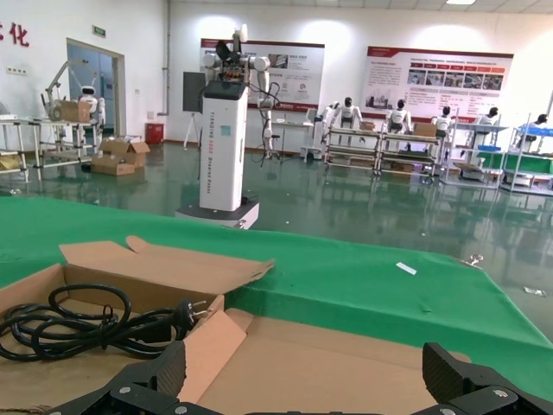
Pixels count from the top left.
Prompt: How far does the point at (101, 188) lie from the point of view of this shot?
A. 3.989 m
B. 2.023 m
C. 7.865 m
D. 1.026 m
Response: A

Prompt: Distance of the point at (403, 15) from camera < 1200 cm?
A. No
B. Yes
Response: B

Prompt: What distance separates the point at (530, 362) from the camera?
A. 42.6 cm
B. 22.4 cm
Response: A

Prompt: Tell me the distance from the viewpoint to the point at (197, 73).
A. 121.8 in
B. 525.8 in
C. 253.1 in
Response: C

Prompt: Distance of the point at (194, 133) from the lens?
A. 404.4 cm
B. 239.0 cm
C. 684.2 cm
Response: C

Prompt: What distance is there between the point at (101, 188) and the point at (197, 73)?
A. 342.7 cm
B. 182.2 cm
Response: A

